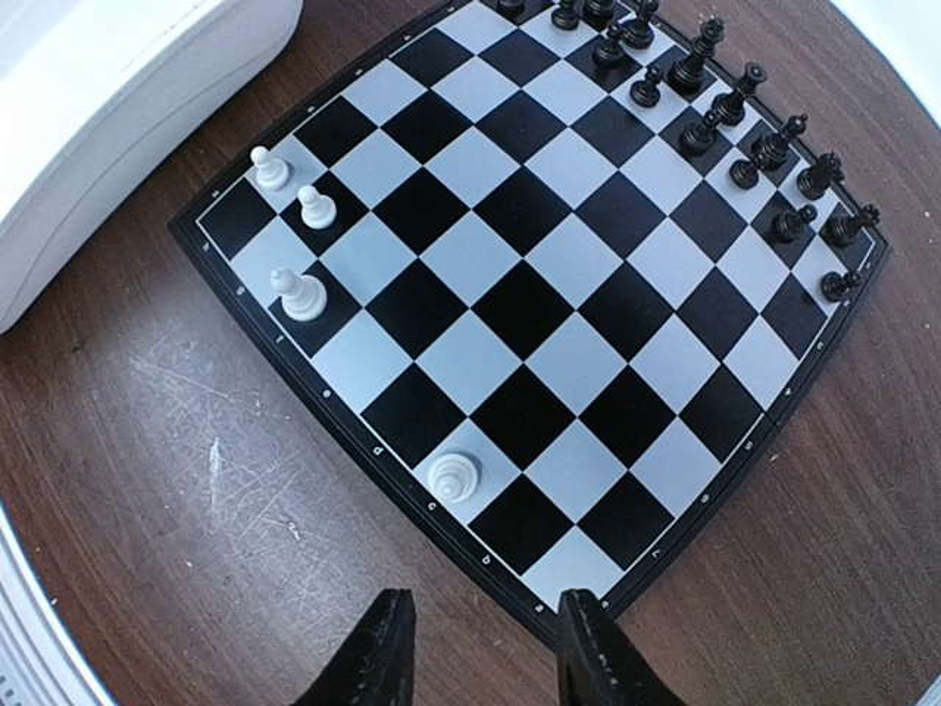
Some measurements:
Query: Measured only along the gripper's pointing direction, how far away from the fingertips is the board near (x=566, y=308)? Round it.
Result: 13 centimeters
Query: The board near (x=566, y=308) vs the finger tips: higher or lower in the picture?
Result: higher
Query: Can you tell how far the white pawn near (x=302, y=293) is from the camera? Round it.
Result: 19 centimeters
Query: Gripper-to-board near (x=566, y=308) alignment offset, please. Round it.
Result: right: 4 centimeters, up: 2 centimeters
